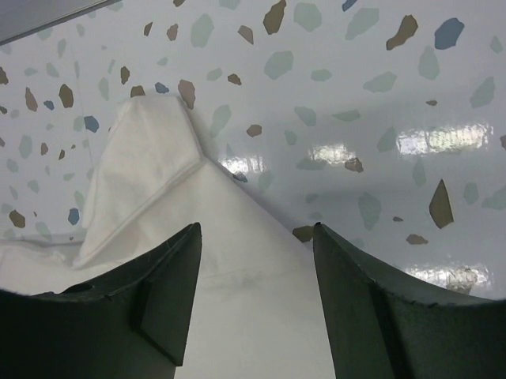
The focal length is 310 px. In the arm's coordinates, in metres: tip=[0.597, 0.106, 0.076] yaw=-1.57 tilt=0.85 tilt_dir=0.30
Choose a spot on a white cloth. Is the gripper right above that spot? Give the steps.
White cloth: at (257, 325)
Where the gripper would land: (285, 215)
Offset right in the picture ~ -0.022 m
Offset up in the picture ~ -0.081 m
Picture right, in the arm's axes = (cos(yaw), sin(yaw)) = (cos(-1.57), sin(-1.57)) = (0.001, -1.000)
Picture up, in the arm's axes = (-sin(yaw), cos(yaw)) = (1.000, 0.001)
Move = offset right * picture right + offset up * picture up = -0.022 * (0.001, -1.000) + (-0.081) * (1.000, 0.001) = (-0.081, 0.022) m
Goal = tip + move = (0.597, 0.106) + (-0.081, 0.022) = (0.516, 0.128) m
Distance to move = sqrt((-0.081)**2 + 0.022**2) = 0.084 m
Lined up (within 0.02 m)? 0.084 >= 0.02, so no
